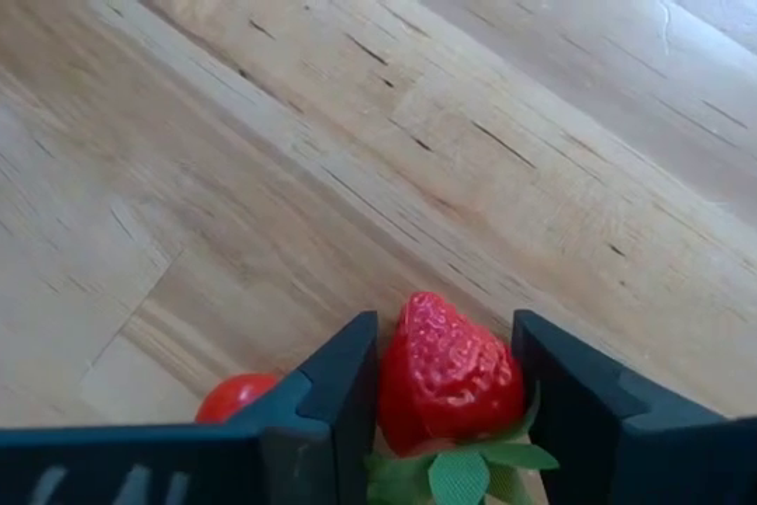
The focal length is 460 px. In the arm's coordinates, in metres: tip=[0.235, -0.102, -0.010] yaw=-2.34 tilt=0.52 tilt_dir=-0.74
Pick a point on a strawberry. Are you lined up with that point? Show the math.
Strawberry: at (445, 368)
Going straight down, the gripper lands at: (450, 332)
Offset right in the image ≈ -0.003 m
Offset up in the image ≈ -0.007 m
Image right, in the arm's axes = (cos(yaw), sin(yaw)) = (cos(-2.34), sin(-2.34)) = (-0.696, -0.718)
Image up, in the arm's axes = (-sin(yaw), cos(yaw)) = (0.718, -0.696)
Move = offset right × image right + offset up × image up = -0.003 × (-0.696, -0.718) + (-0.007) × (0.718, -0.696) = (-0.003, 0.007) m
Target = tip + move = (0.235, -0.102) + (-0.003, 0.007) = (0.232, -0.095) m
Distance to move = √((-0.003)² + 0.007²) = 0.008 m
Lined up (within 0.02 m)? 0.008 < 0.02, so yes
